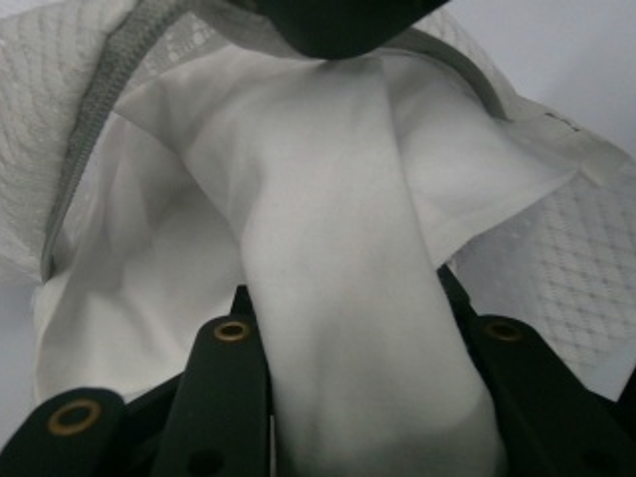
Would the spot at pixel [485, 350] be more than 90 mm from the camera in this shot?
No

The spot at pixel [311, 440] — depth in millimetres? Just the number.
66

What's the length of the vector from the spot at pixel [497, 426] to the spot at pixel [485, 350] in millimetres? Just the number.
12

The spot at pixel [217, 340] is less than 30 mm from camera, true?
No

